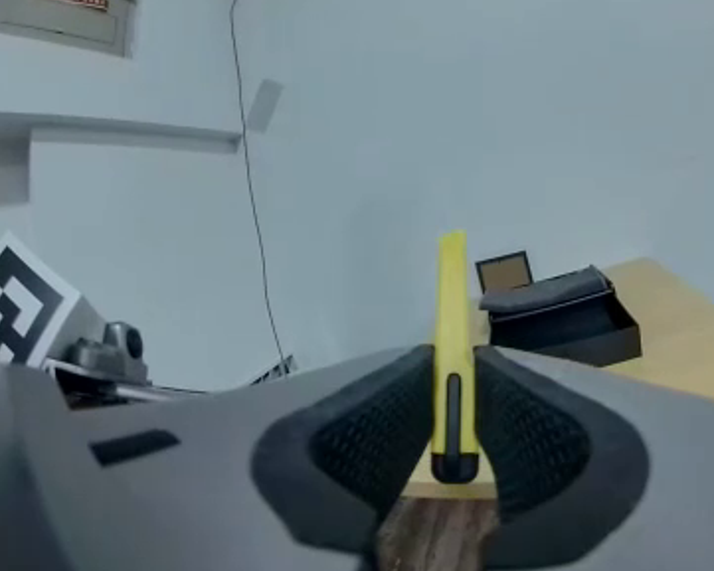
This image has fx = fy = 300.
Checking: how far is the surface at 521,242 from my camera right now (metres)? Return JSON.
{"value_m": 0.734}
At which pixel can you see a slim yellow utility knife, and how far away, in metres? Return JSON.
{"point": [447, 336], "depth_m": 0.118}
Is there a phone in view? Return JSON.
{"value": false}
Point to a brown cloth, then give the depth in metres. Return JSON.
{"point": null, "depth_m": null}
